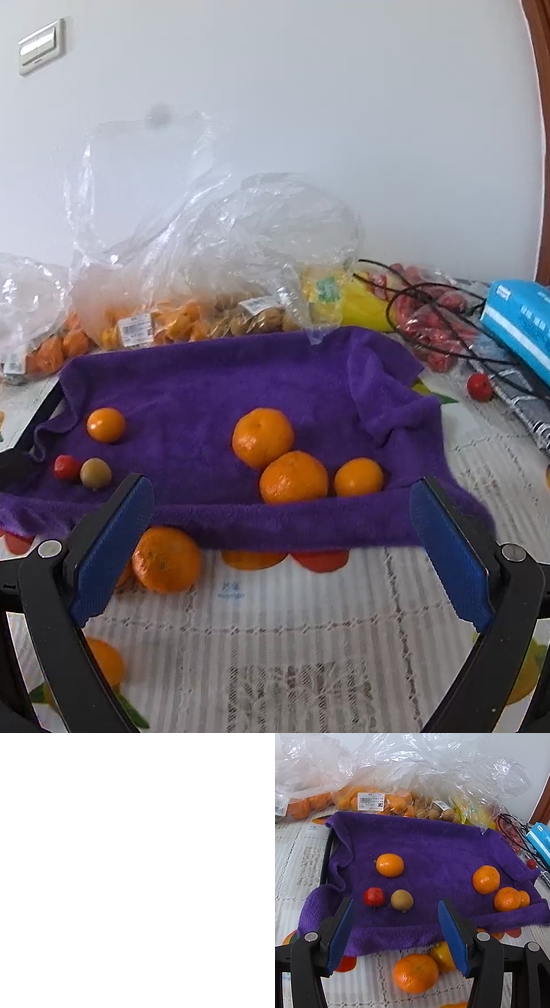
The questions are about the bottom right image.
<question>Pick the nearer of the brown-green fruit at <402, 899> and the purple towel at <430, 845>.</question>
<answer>the brown-green fruit</answer>
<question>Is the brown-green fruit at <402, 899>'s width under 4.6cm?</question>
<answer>yes</answer>
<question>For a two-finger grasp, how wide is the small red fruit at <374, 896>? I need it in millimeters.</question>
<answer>23mm</answer>
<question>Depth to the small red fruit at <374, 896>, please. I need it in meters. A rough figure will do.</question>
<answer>0.19m</answer>
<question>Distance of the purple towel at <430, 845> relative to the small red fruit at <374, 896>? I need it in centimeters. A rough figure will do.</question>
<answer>17cm</answer>
